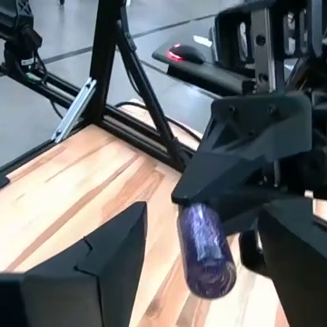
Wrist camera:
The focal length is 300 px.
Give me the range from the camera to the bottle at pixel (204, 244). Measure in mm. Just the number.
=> 100
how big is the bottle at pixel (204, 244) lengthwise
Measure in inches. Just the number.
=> 1.5
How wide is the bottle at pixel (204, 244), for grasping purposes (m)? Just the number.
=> 0.016
